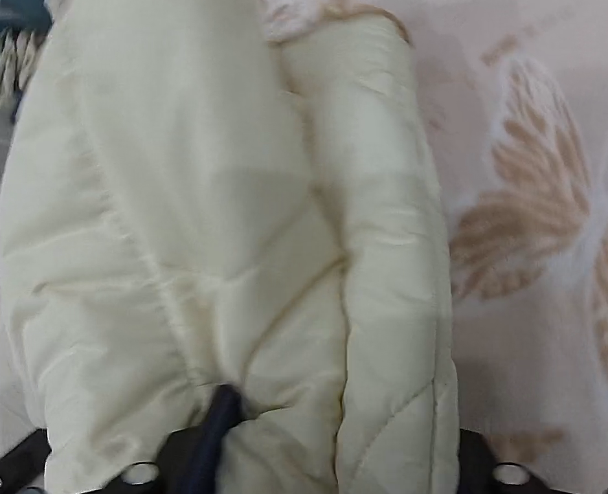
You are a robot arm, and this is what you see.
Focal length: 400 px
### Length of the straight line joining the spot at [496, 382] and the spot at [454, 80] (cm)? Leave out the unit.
11.6

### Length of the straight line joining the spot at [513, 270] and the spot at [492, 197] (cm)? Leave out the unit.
2.6

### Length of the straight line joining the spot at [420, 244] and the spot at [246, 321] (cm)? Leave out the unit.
4.8

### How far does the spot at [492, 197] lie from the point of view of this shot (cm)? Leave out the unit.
12.5

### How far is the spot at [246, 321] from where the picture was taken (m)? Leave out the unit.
0.100

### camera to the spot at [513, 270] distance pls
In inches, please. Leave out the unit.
4.5

